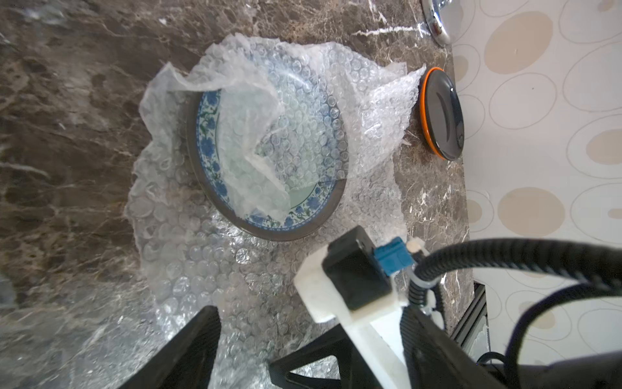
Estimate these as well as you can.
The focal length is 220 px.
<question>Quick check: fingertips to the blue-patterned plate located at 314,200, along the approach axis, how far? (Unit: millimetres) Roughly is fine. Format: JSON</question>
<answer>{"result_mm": 128}</answer>
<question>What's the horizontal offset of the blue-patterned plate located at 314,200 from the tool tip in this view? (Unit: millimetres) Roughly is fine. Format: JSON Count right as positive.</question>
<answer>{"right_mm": 6}</answer>
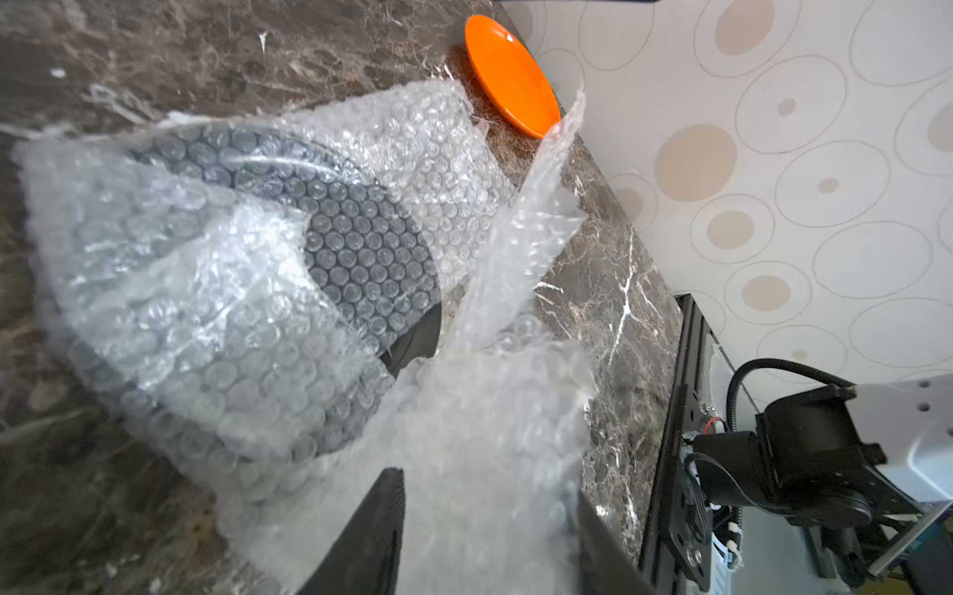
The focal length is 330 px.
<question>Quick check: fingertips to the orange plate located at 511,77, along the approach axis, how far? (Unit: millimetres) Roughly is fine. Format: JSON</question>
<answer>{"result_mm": 403}</answer>
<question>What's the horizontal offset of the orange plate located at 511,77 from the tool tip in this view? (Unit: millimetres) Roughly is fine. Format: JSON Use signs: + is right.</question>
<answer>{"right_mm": 47}</answer>
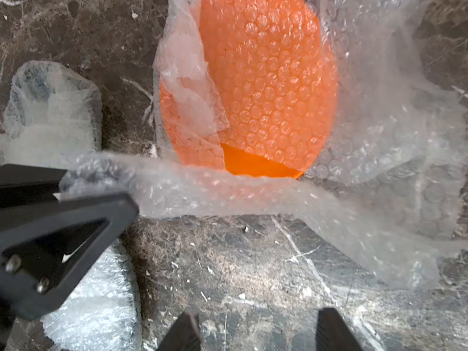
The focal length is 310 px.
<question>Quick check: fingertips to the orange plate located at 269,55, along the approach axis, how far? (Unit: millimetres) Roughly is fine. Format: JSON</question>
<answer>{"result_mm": 169}</answer>
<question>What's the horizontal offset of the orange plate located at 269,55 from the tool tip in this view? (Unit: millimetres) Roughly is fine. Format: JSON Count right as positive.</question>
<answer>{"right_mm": 7}</answer>
